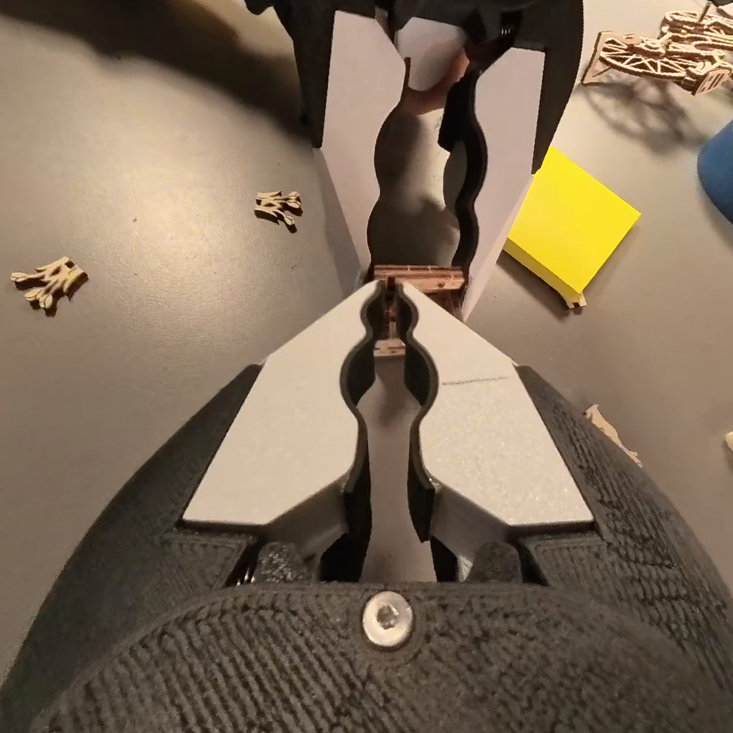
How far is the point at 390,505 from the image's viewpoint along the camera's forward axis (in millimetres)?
156

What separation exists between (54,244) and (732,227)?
0.345 m

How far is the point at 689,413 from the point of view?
184mm

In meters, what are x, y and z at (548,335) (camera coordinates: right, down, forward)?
(0.084, -0.016, 0.188)

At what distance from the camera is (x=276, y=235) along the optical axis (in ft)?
0.607

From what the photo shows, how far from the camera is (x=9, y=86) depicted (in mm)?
190

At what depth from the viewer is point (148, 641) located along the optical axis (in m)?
0.054

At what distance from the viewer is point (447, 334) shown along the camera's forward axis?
10.5 centimetres

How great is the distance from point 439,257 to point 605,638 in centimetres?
16.6

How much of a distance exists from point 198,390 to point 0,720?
0.113m

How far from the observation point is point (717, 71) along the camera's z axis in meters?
0.219

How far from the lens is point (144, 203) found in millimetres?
181

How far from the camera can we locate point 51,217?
173 mm

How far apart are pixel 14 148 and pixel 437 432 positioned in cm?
21.7

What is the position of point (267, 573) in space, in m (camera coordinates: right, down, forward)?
(-0.013, 0.027, 0.062)

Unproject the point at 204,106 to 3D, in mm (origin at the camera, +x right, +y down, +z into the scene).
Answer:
(-79, -131, 203)
